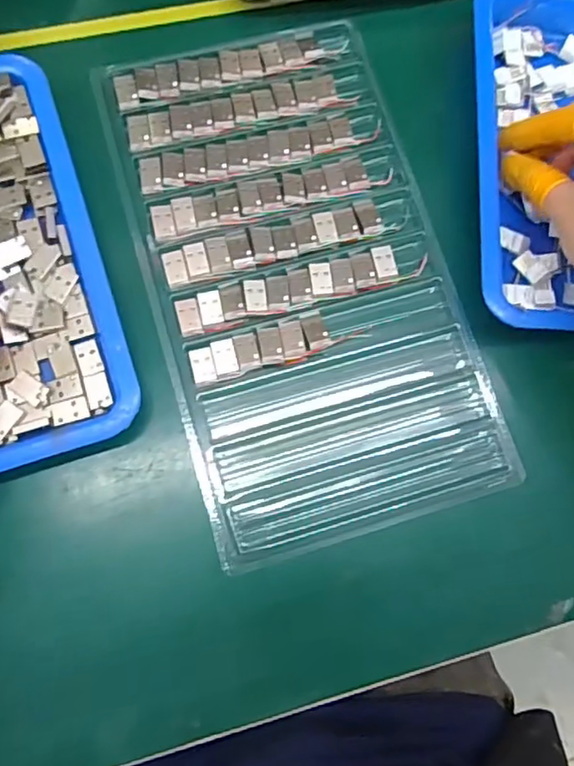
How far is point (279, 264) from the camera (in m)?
0.315
